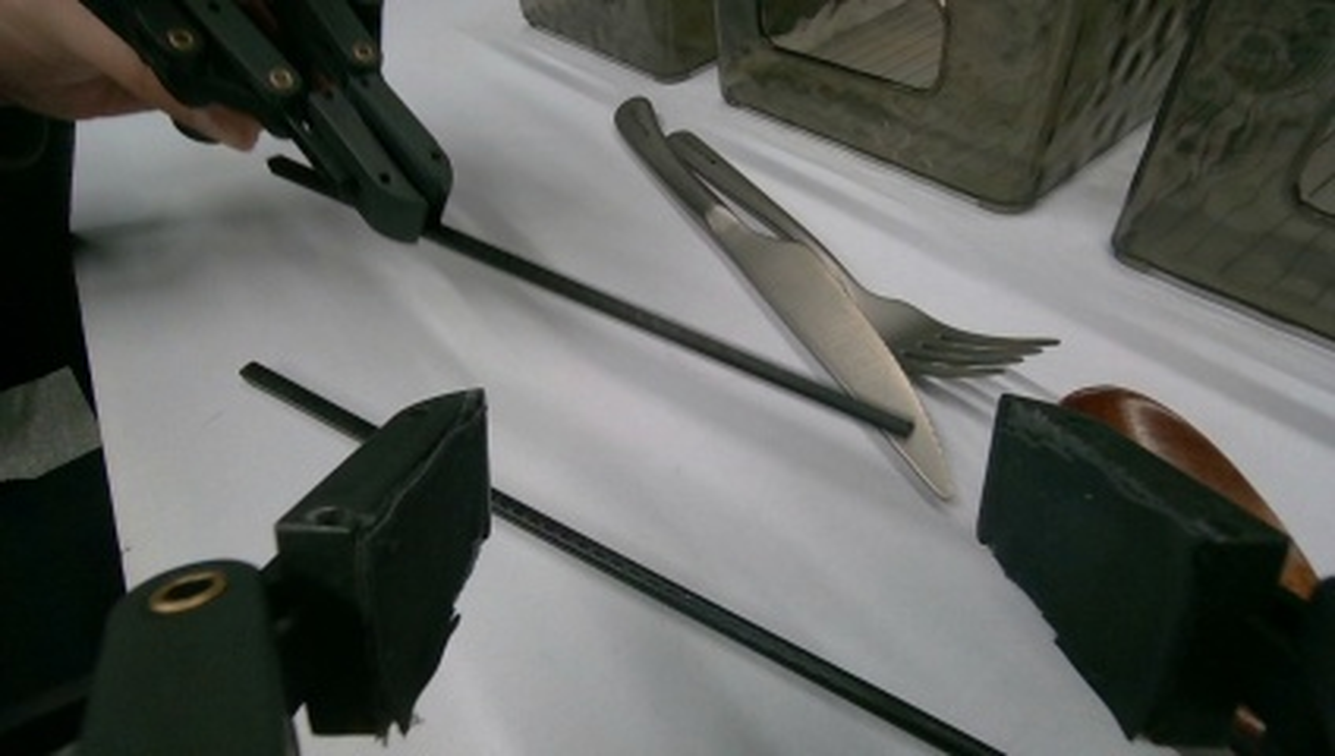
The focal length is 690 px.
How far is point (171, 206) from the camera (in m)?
0.325
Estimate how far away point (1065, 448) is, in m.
0.079
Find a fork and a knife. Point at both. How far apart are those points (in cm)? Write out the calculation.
Fork: pixel (939, 351), depth ≈ 18.1 cm
Knife: pixel (782, 263), depth ≈ 21.4 cm
Gap across the image ≈ 4.6 cm
Depth gap = 21.4 - 18.1 = 3.3 cm
Straight-line distance = sqrt(gap across the image^2 + depth gap^2) = sqrt(4.6^2 + 3.3^2) = 5.7 cm
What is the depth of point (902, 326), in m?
0.190
